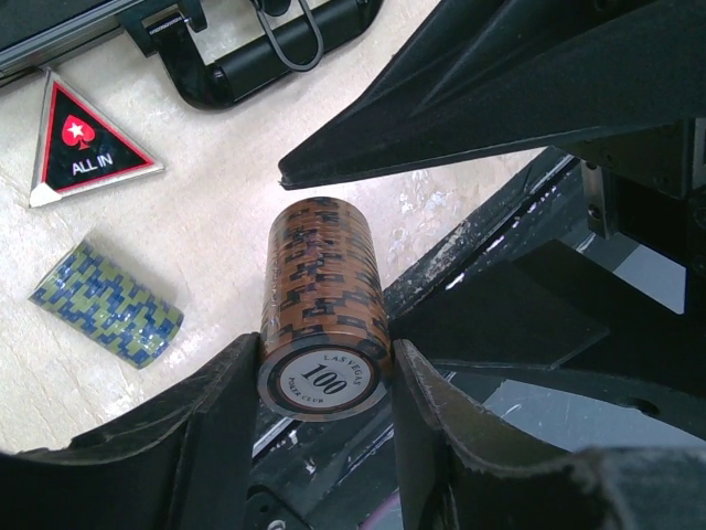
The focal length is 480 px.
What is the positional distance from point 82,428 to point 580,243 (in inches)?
15.87

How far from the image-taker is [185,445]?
0.076m

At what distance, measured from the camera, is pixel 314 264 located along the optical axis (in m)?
0.146

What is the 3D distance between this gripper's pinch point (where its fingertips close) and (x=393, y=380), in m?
0.023

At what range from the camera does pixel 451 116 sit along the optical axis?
9.7 cm

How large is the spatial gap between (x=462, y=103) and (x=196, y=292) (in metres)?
0.235

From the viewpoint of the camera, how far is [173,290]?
28.7 cm

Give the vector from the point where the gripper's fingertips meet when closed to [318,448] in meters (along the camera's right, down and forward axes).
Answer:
(-0.018, 0.111, 0.204)

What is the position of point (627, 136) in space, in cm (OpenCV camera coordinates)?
(6.8, -3.2, 11.8)

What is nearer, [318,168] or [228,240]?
[318,168]

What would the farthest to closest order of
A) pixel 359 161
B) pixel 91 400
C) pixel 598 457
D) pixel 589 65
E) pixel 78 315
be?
pixel 91 400, pixel 78 315, pixel 359 161, pixel 589 65, pixel 598 457

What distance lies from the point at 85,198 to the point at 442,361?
0.708 feet

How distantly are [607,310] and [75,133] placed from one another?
0.254m

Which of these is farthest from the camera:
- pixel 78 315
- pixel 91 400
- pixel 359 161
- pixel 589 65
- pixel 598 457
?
pixel 91 400

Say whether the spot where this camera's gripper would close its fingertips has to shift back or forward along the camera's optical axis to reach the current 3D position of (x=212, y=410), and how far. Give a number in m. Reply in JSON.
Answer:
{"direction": "back", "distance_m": 0.058}

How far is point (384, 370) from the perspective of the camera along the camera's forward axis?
136 mm

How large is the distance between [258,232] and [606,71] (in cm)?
24.6

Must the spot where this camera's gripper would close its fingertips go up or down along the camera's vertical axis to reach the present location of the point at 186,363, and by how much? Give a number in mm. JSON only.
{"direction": "down", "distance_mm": 37}

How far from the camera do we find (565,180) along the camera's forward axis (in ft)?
1.302

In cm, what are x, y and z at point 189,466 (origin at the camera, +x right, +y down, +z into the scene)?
(-2.7, 3.3, 7.7)

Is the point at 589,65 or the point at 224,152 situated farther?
the point at 224,152

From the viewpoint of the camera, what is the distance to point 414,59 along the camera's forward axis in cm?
11.8

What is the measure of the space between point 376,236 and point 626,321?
0.706 ft

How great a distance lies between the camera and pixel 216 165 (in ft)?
0.923

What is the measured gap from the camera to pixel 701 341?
0.123 metres

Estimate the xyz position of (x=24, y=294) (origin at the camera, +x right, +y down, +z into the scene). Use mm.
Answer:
(-178, 16, 254)

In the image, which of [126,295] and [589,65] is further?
[126,295]
